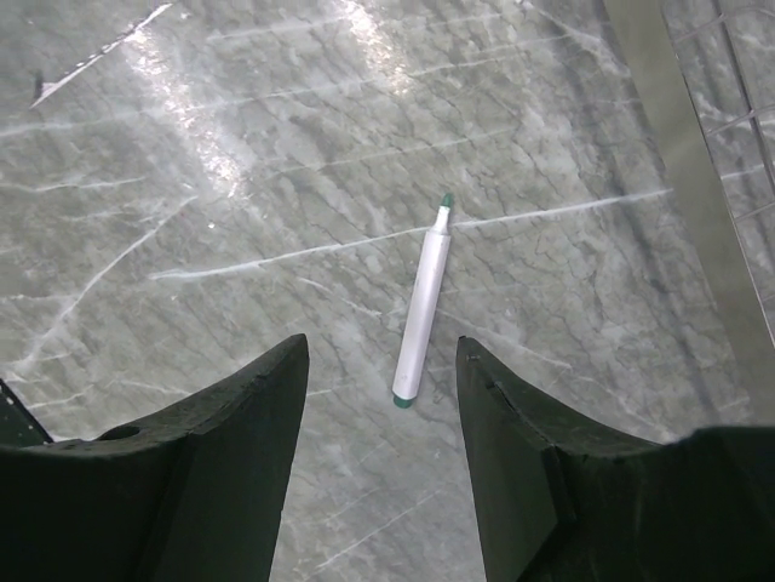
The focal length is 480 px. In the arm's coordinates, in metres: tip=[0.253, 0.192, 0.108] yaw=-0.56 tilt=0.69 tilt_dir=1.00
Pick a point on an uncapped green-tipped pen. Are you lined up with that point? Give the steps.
Uncapped green-tipped pen: at (423, 303)
Spot straight below the gripper: (387, 288)
Gap right in the image ≈ 0.018 m
Gap up in the image ≈ -0.006 m
Image right, in the arm's axes = (cos(yaw), sin(yaw)) = (cos(-0.56), sin(-0.56)) = (0.847, -0.531)
Image up, in the arm's axes = (-sin(yaw), cos(yaw)) = (0.531, 0.847)
Move = gap right × image right + gap up × image up = 0.018 × (0.847, -0.531) + (-0.006) × (0.531, 0.847) = (0.012, -0.015) m
Goal = tip + move = (0.253, 0.192) + (0.012, -0.015) = (0.265, 0.177) m
Distance to move = √(0.012² + (-0.015)²) = 0.019 m
Lined up (within 0.02 m)? 0.019 < 0.02, so yes
